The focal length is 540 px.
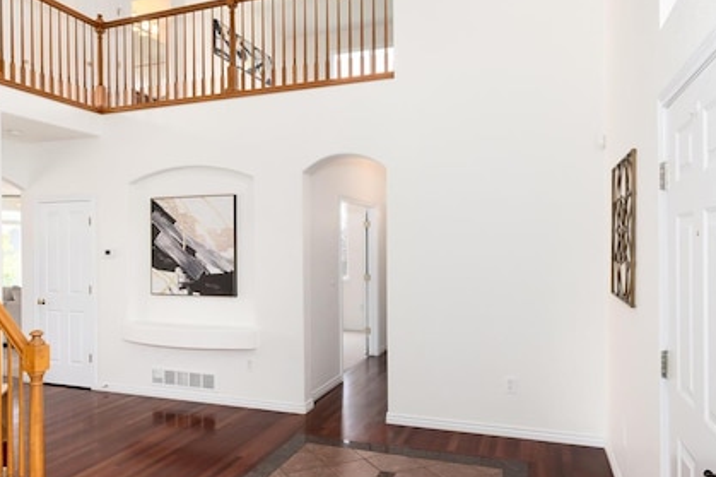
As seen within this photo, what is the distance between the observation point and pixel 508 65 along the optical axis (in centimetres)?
457

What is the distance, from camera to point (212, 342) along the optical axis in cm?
528

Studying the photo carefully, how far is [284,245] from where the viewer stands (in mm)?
5217

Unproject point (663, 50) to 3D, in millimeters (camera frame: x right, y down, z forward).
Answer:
(1263, -777, 2386)

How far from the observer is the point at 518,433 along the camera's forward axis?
4503mm

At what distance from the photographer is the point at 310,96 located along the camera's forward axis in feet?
16.8

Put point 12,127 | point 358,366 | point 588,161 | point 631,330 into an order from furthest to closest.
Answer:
1. point 358,366
2. point 12,127
3. point 588,161
4. point 631,330

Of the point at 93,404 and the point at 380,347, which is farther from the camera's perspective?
the point at 380,347

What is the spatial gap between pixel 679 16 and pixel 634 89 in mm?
993

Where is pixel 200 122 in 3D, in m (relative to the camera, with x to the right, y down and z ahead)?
(-1.63, -1.19, 5.48)

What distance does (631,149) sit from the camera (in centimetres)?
315

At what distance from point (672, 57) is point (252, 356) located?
4262mm

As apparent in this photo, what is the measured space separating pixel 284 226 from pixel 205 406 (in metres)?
2.00

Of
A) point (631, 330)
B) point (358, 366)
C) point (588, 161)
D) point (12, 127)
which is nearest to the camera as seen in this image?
point (631, 330)

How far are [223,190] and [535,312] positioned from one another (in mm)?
3209

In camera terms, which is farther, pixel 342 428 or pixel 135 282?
pixel 135 282

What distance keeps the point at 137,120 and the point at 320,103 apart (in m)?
2.12

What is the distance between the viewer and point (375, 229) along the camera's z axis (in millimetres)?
8050

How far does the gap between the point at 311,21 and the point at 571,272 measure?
20.9 feet

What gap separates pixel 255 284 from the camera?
5.34m

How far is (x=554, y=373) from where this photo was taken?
4441 mm

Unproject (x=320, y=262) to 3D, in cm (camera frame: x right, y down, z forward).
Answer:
(-41, 26, 570)

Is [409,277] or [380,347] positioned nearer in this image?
[409,277]
